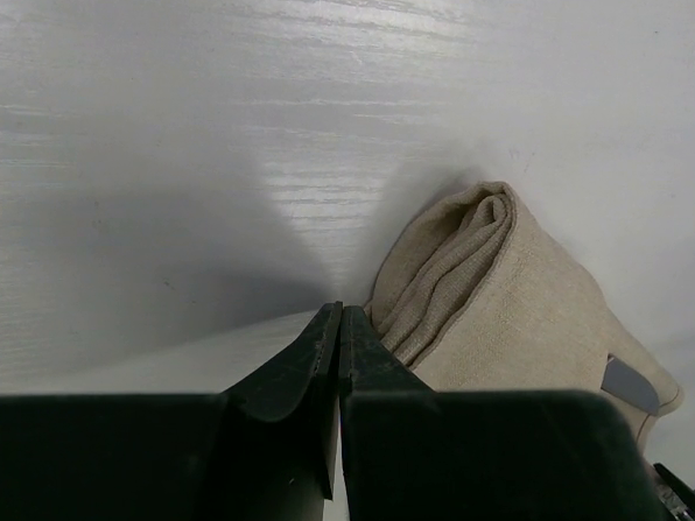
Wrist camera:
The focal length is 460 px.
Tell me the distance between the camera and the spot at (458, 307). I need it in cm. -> About 14.2 cm.
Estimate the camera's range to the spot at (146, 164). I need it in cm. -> About 11.3 cm.
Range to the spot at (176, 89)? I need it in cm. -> About 10.8 cm.
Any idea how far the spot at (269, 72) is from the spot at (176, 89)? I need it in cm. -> About 2.3 cm.
